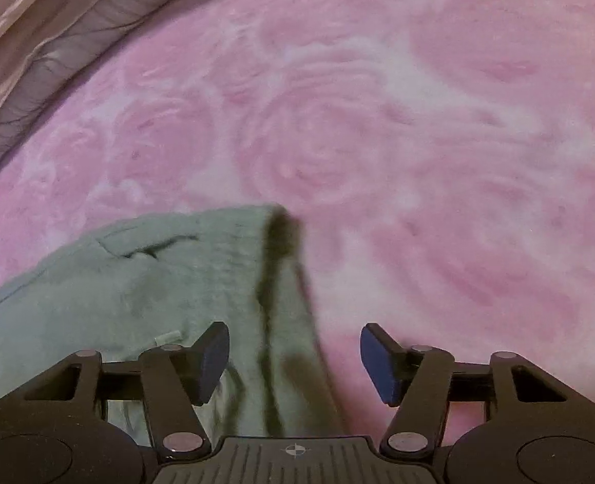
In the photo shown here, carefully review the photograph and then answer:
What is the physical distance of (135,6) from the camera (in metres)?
0.379

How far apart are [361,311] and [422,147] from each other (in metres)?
0.104

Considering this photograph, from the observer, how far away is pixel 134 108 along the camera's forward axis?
1.146 ft

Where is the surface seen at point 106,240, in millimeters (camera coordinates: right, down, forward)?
(-154, 0, 278)

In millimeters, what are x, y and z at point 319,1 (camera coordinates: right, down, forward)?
(21, -219, 296)

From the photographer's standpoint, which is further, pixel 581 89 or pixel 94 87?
pixel 94 87

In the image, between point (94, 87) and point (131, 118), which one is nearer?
point (131, 118)

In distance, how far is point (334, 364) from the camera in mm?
193

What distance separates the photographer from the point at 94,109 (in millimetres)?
387

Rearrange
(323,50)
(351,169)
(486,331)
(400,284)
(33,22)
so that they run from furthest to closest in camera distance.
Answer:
(33,22), (323,50), (351,169), (400,284), (486,331)

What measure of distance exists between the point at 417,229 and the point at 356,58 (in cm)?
14.4

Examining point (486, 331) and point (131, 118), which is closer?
point (486, 331)

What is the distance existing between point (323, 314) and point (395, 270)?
0.046 meters

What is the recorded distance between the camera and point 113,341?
0.210m

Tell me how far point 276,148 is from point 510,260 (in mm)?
169

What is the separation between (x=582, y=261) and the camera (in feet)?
0.509

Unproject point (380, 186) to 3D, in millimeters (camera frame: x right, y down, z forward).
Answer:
(49, -32, 219)

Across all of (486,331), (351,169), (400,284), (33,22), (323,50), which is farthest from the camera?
(33,22)

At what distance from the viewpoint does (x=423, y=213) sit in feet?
0.665

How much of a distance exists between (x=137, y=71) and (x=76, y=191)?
15.2cm

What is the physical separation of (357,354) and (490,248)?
89 millimetres

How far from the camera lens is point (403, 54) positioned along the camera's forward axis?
24.2 cm

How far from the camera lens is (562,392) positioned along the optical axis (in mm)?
64
